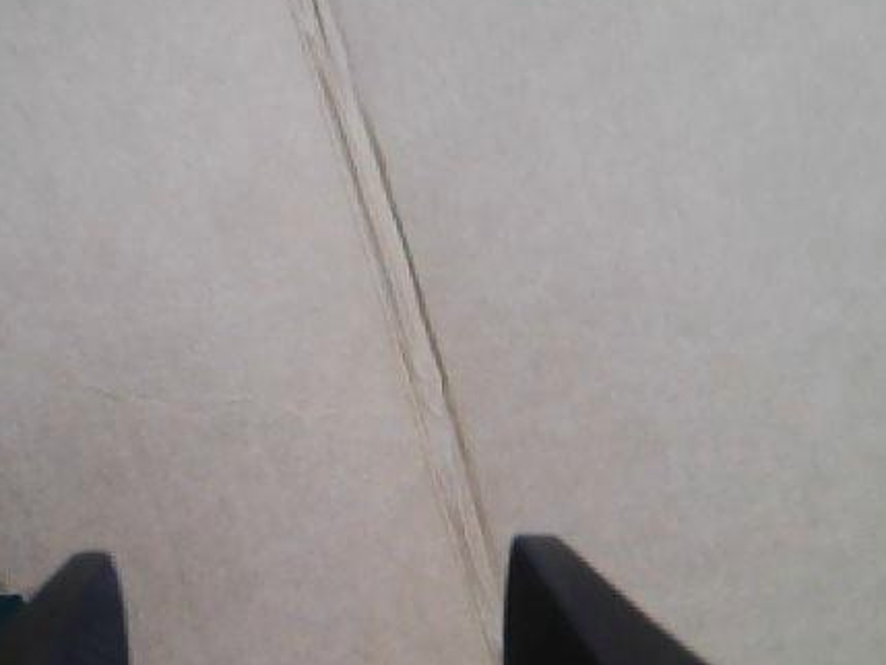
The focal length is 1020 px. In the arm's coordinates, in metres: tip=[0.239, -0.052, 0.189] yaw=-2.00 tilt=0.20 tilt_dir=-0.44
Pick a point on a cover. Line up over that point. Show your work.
Cover: at (108, 300)
Going straight down, the gripper lands at: (310, 410)
Gap right in the picture ≈ -0.044 m
Gap up in the picture ≈ 0.026 m
Picture right, in the arm's axes = (cos(yaw), sin(yaw)) = (cos(-2.00), sin(-2.00)) = (-0.416, -0.909)
Picture up, in the arm's axes = (-sin(yaw), cos(yaw)) = (0.909, -0.416)
Move = gap right × picture right + gap up × picture up = -0.044 × (-0.416, -0.909) + 0.026 × (0.909, -0.416) = (0.042, 0.029) m
Target = tip + move = (0.239, -0.052) + (0.042, 0.029) = (0.281, -0.023) m
Length of the move = √(0.042² + 0.029²) = 0.051 m
Lined up before moving (within 0.02 m)? 0.051 ≥ 0.02, so no
